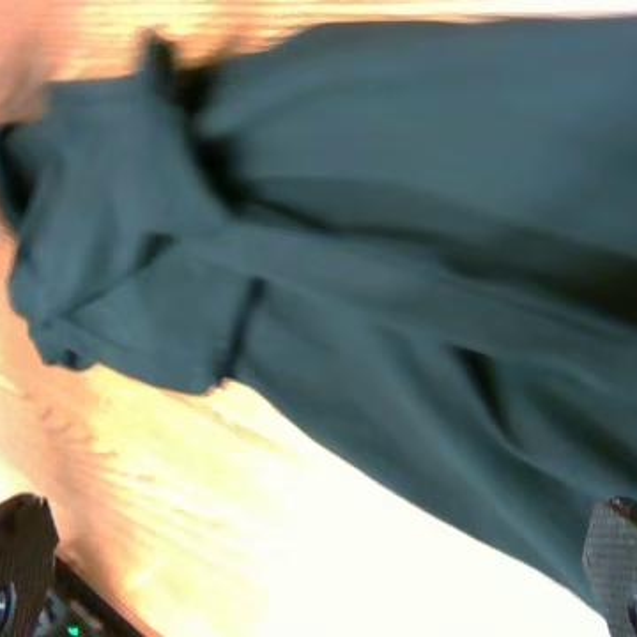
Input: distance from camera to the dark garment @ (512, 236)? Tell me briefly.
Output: It's about 0.202 m away.
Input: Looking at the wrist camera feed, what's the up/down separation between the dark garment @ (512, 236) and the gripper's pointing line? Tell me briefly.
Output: Target offset 0.013 m up.
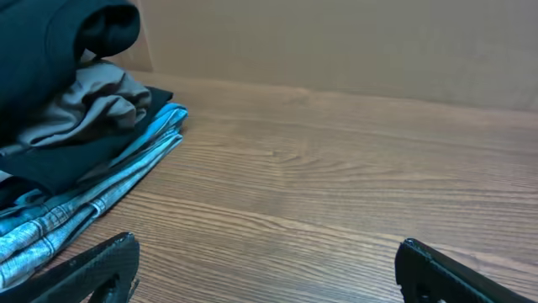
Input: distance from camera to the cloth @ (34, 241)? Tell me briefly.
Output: It's about 0.242 m away.
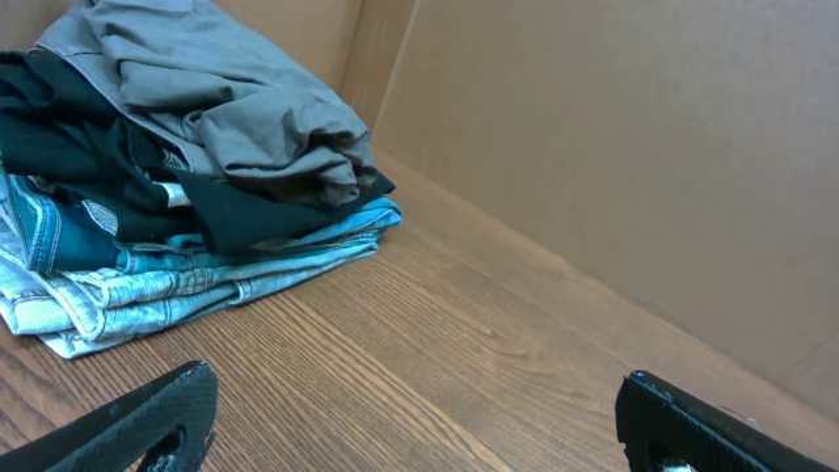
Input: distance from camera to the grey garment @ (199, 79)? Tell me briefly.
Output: It's about 0.268 m away.
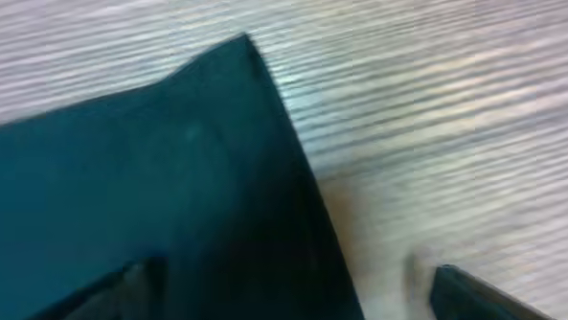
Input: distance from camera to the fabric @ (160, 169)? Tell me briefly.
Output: It's about 0.118 m away.
